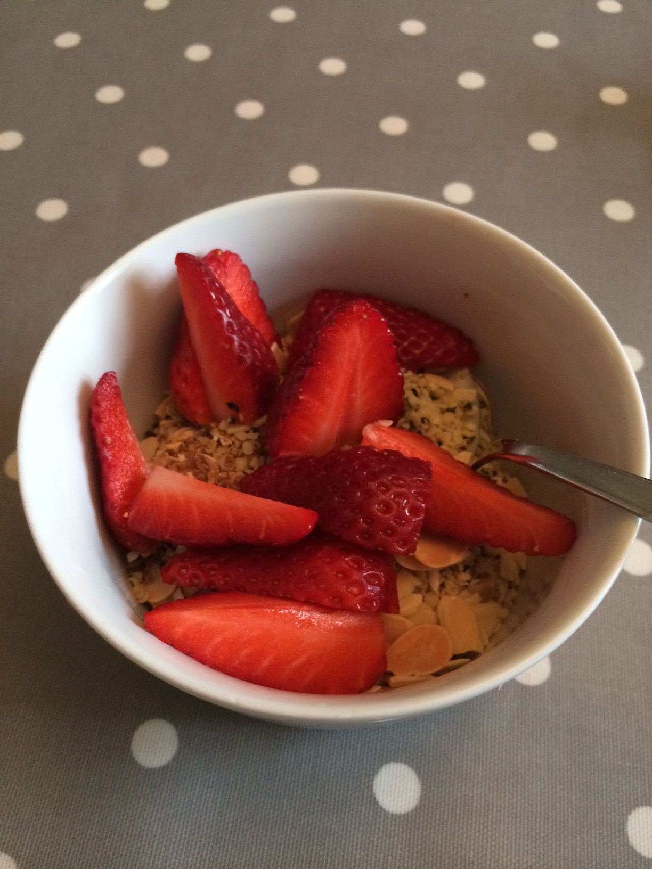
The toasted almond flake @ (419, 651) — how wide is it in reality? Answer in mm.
10 millimeters.
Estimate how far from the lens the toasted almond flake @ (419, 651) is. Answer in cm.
18.9 centimeters.
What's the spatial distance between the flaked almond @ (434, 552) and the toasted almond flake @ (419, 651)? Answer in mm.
21 millimeters.
